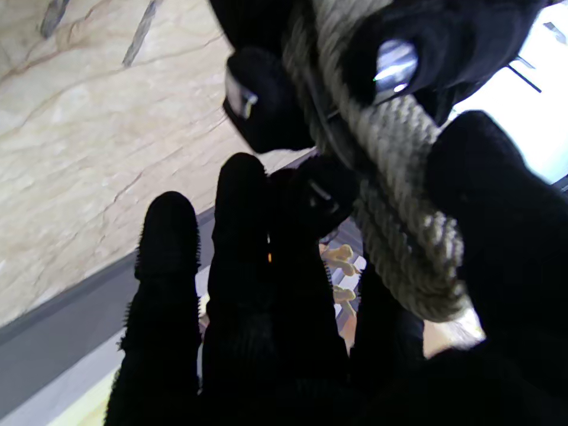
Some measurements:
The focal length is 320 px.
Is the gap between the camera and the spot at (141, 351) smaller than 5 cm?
no
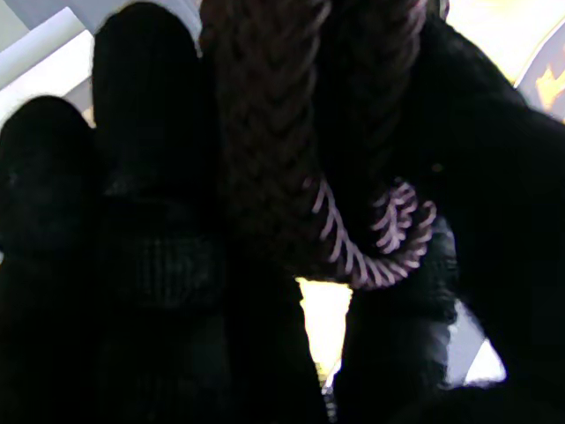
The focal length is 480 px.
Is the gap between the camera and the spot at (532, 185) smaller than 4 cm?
no
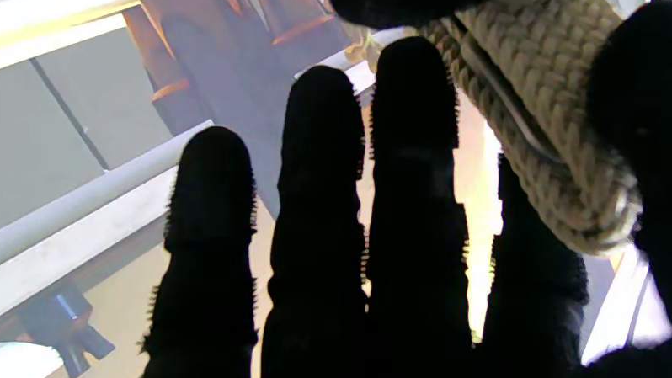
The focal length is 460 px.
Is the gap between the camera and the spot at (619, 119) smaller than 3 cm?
no
